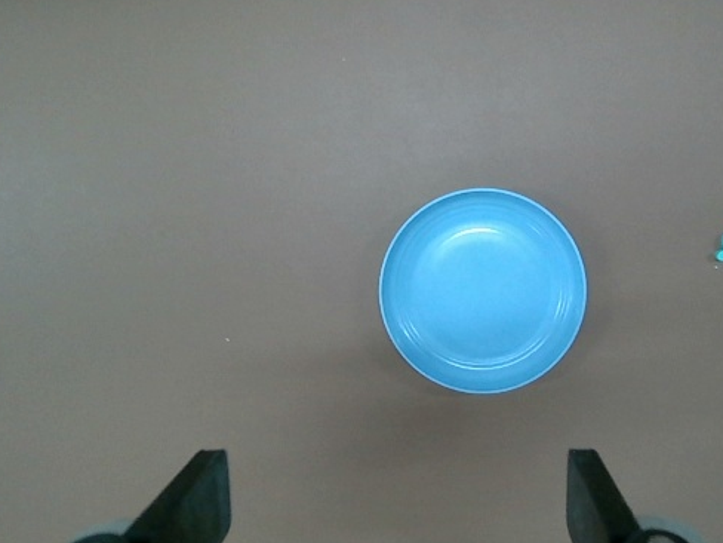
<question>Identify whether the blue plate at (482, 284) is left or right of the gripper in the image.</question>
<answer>right</answer>
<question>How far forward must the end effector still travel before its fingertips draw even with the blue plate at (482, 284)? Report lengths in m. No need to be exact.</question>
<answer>0.40</answer>
